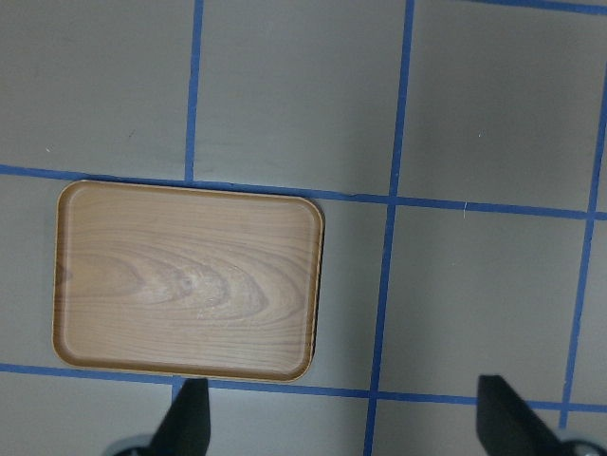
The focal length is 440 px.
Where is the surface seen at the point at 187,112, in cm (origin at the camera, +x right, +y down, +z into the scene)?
(-14.2, -13.5, 51.7)

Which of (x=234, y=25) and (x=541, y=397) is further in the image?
(x=541, y=397)

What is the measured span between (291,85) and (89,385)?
0.440 metres

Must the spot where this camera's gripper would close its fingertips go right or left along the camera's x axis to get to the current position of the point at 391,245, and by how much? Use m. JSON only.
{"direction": "right", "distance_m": 0.090}

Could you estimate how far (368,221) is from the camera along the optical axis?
1.737 ft

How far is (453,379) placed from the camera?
54.7 centimetres

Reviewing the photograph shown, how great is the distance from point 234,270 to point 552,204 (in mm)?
393

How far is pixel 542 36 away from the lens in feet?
1.694

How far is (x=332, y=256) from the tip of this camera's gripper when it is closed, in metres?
0.373

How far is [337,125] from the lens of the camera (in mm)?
521

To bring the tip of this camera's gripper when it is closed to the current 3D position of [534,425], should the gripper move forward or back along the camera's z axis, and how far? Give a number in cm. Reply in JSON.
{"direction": "back", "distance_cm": 4.6}

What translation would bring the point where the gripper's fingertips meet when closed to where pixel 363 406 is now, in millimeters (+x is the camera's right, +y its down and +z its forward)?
(58, 164, 387)

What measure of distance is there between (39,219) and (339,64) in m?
0.401

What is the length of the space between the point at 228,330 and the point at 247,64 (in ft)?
1.043

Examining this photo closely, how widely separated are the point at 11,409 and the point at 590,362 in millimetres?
724

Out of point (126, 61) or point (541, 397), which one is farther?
point (541, 397)

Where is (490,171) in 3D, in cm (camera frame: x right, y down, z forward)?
(22.0, -6.7, 52.7)

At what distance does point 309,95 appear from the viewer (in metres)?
0.517

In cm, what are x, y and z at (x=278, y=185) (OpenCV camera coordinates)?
(-3.5, -5.0, 52.5)

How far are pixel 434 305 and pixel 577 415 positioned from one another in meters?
0.234

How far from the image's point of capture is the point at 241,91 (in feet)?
1.692

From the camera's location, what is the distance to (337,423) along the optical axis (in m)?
0.548

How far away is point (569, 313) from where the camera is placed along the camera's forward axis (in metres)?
0.542

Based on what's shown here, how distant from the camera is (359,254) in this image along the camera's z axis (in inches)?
20.95
